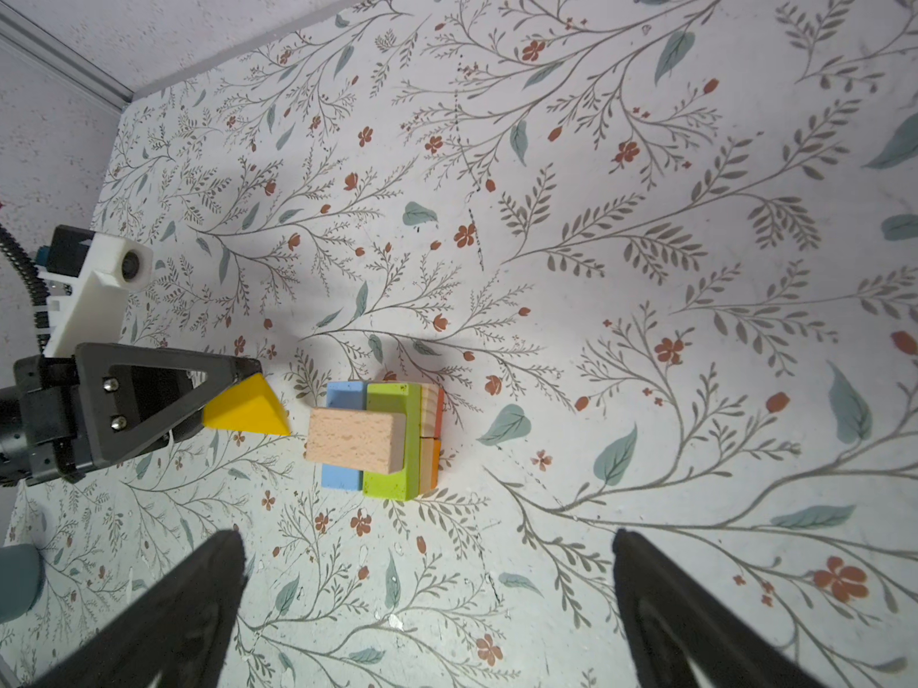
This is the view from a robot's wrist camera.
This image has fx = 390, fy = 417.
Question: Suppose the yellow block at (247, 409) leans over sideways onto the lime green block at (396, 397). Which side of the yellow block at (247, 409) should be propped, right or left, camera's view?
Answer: Right

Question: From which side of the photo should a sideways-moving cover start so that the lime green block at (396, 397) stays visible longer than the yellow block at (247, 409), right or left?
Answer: Left

